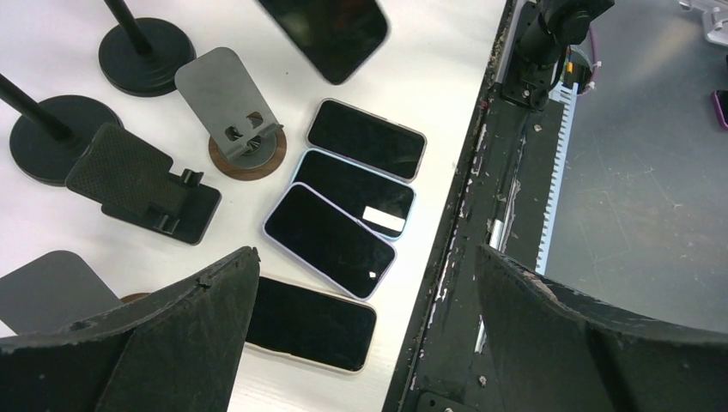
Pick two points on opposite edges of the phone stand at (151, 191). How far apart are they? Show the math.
True size ≈ 13.9 cm
Edge pixels: (84, 154), (208, 224)
Size in pixels = √((208 − 84)² + (224 − 154)²) = 142 px
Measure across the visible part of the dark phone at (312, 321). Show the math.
True size ≈ 6.9 cm
Edge pixels: (302, 358), (320, 293)
Size in pixels = √((320 − 302)² + (358 − 293)²) = 67 px
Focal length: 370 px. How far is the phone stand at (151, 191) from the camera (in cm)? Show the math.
Depth = focal length × true size / size in pixels = 370 × 13.9 / 142 = 36.2 cm
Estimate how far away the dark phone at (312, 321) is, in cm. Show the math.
Depth = focal length × true size / size in pixels = 370 × 6.9 / 67 = 38.1 cm
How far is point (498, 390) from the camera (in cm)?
41.3
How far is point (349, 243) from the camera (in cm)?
42.8
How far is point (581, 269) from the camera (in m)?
0.480
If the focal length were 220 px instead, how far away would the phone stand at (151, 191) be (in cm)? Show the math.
Depth = focal length × true size / size in pixels = 220 × 13.9 / 142 = 21.5 cm
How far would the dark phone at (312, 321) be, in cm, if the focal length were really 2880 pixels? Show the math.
Depth = focal length × true size / size in pixels = 2880 × 6.9 / 67 = 296.6 cm
